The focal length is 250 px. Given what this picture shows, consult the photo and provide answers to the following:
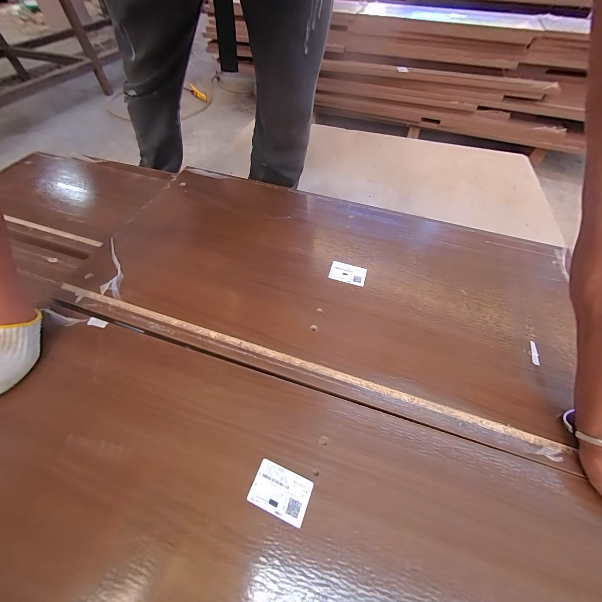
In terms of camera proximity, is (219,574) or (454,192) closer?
(219,574)

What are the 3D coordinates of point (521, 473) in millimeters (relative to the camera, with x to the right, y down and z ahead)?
(248, 194, 286)

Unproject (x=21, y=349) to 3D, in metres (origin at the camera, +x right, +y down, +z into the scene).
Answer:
(-0.344, 0.060, 0.312)

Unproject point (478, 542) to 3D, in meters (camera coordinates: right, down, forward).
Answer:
(0.179, 0.243, 0.255)

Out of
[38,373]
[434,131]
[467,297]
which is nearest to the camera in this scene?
[38,373]

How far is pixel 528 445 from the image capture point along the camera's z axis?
0.994 ft

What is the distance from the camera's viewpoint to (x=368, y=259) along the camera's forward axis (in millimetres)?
457

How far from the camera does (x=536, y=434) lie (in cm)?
31.2

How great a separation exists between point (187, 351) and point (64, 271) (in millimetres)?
401

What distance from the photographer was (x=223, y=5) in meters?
0.406

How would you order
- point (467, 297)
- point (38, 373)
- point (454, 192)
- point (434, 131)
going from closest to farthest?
point (38, 373) → point (467, 297) → point (454, 192) → point (434, 131)

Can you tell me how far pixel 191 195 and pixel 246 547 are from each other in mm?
584

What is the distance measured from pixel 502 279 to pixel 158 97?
0.851m

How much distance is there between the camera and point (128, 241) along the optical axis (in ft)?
1.536

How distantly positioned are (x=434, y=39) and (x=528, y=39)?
320mm

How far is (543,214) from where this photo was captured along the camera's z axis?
0.825m

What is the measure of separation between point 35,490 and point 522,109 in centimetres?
167.6

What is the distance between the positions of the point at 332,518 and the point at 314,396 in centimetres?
12.2

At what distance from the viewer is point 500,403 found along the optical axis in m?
0.330

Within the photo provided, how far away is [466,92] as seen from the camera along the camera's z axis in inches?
40.77

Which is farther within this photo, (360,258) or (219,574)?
(360,258)

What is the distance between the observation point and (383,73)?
3.559 ft
